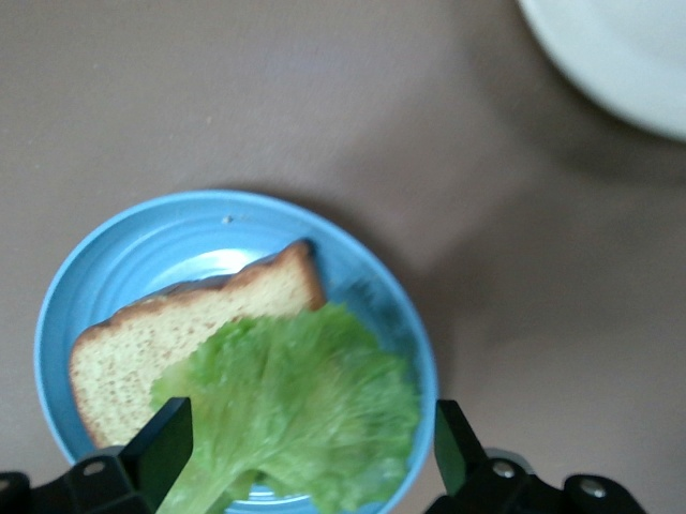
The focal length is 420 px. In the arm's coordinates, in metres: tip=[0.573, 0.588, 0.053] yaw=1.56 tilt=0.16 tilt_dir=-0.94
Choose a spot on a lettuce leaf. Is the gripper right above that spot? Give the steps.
Lettuce leaf: pixel (291, 417)
Spot straight below the gripper: (325, 387)
Gap right in the picture ≈ -0.014 m
Gap up in the picture ≈ -0.010 m
Picture right, in the arm's axes = (cos(yaw), sin(yaw)) = (cos(1.56), sin(1.56)) = (0.011, 1.000)
Picture up, in the arm's axes = (-sin(yaw), cos(yaw)) = (-1.000, 0.011)
Move = gap right · picture right + gap up · picture up = -0.014 · (0.011, 1.000) + (-0.010) · (-1.000, 0.011) = (0.010, -0.014) m
Target = tip + move = (0.573, 0.588) + (0.010, -0.014) = (0.583, 0.574) m
Distance to move = √(0.010² + (-0.014)²) = 0.017 m
Lined up (within 0.02 m)? 0.017 < 0.02, so yes
